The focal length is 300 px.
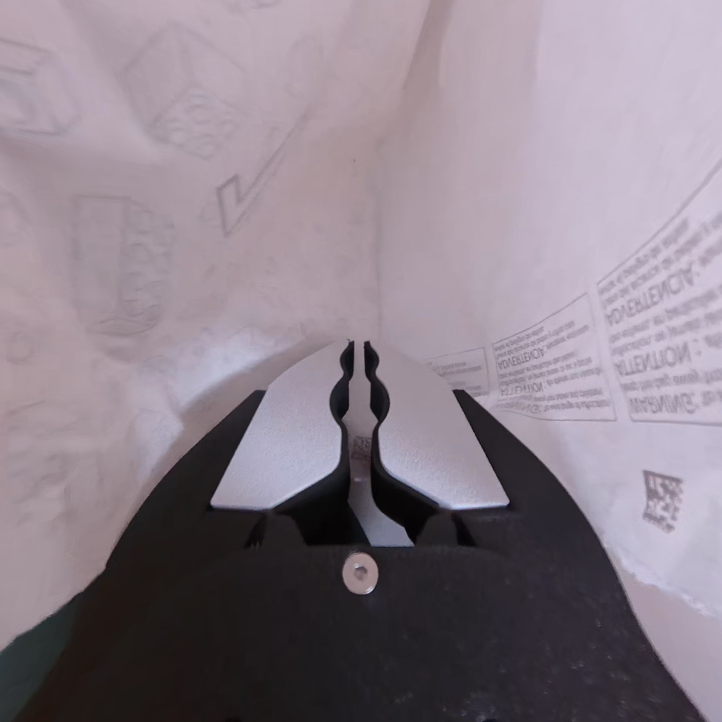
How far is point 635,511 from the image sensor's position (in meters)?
0.07

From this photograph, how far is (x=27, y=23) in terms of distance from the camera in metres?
0.12

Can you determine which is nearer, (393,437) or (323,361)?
(393,437)

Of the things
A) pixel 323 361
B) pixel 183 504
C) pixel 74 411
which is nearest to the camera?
pixel 183 504

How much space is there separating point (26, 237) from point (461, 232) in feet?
0.59

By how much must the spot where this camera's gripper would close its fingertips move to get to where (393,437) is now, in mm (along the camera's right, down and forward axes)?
(9, 28, -65)

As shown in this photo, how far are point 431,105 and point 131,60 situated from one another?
130 mm

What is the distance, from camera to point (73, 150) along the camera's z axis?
0.13 m

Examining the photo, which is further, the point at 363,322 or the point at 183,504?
the point at 363,322

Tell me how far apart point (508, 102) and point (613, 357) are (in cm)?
7.8

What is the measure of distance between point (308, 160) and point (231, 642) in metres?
0.20

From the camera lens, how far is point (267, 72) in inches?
5.87

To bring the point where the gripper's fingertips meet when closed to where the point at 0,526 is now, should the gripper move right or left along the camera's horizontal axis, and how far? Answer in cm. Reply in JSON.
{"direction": "left", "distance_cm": 14.9}

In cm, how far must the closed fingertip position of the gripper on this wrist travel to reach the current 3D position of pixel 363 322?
3.4

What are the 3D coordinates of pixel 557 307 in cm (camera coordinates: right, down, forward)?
(5.1, -1.4, 7.9)

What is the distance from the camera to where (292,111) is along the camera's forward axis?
0.530 ft

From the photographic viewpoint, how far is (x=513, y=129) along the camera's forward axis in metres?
0.09

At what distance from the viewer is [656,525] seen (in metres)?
0.06

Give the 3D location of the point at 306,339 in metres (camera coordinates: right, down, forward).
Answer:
(-0.029, -0.012, 0.163)

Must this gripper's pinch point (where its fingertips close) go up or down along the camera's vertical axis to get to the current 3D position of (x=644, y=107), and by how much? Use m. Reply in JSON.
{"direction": "up", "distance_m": 0.041}

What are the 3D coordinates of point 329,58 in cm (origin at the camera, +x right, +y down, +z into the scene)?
(-1.6, -15.5, 15.5)

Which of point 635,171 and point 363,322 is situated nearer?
point 635,171

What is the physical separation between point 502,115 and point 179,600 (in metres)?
0.14

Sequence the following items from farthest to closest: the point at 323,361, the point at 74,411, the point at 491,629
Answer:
the point at 74,411 > the point at 323,361 > the point at 491,629

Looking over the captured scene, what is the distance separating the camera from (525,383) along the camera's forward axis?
9.4cm

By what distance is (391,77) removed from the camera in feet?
0.52

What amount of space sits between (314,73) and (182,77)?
0.06m
